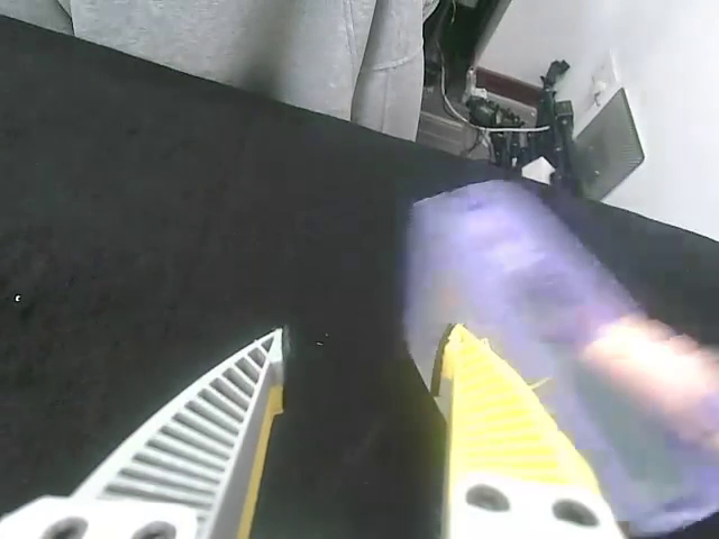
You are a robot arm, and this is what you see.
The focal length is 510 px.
Looking from the camera, how much further away is pixel column 164, row 175 than pixel column 404, row 440?
Answer: 7.9 cm
what depth is pixel column 464, row 432 at
Answer: 10.0 cm
So is pixel column 389, row 83 further from the camera than 120 cm, would you say? Reply YES or NO.
Answer: NO
